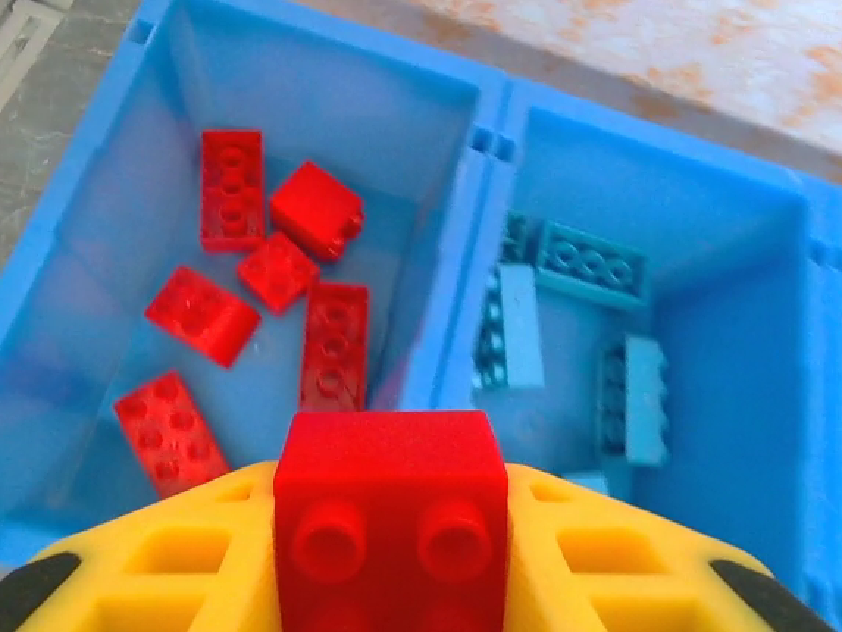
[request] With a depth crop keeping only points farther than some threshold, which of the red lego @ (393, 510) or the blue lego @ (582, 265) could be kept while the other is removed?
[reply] the blue lego
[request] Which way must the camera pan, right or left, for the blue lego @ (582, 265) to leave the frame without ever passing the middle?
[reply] left
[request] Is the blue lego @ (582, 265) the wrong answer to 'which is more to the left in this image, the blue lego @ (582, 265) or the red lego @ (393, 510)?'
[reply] yes
